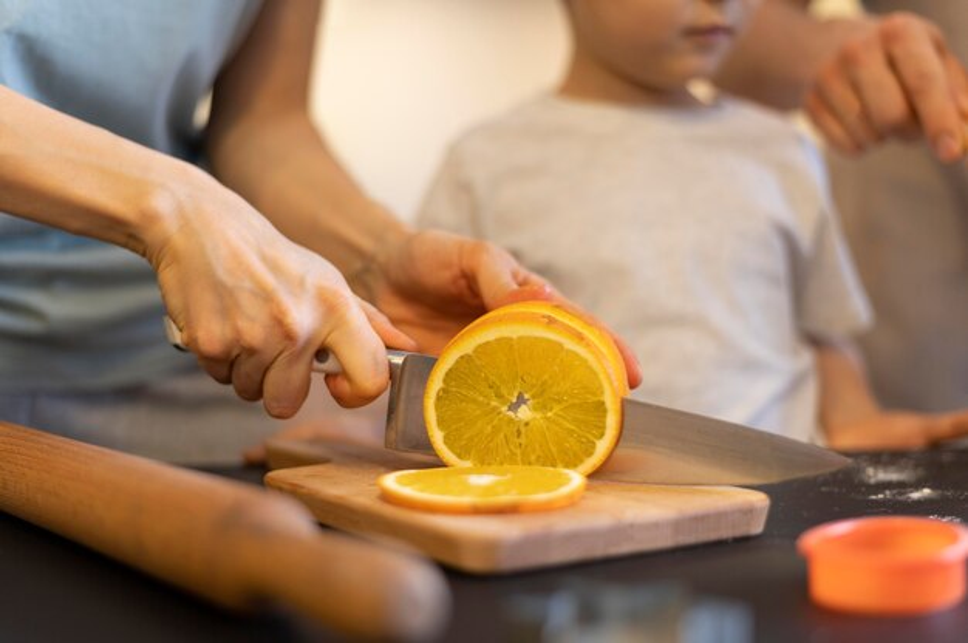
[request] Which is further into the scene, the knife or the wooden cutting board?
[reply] the knife
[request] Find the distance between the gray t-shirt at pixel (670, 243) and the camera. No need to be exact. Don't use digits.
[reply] one thousand one hundred one millimetres
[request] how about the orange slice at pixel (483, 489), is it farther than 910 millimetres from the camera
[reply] no
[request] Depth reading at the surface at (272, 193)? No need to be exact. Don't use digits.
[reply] nine hundred eighty-four millimetres
